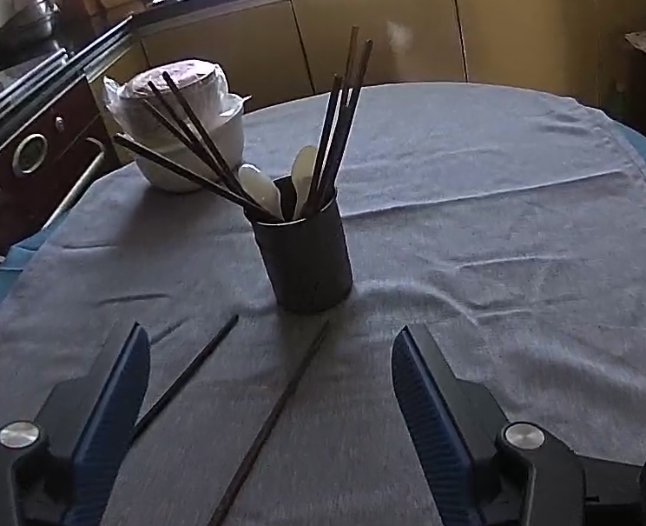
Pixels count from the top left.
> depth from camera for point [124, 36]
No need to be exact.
About 119 centimetres
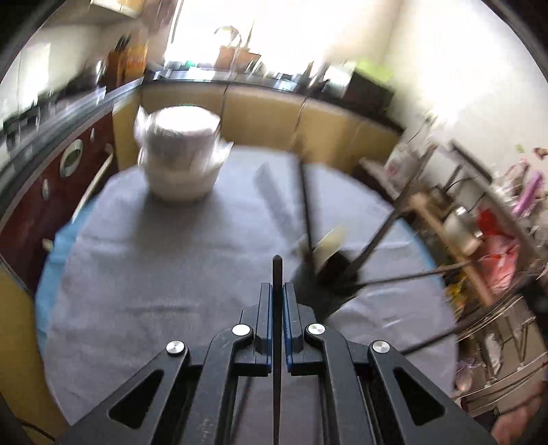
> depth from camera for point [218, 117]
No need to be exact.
About 91 centimetres
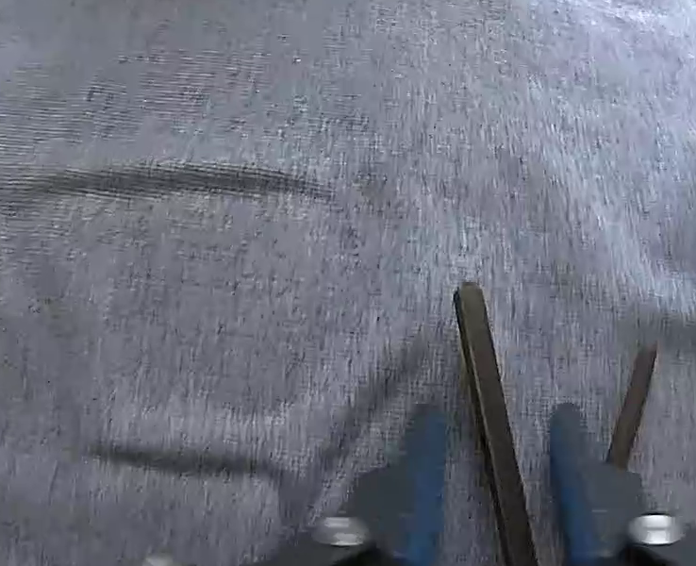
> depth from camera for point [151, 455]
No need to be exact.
About 12 centimetres
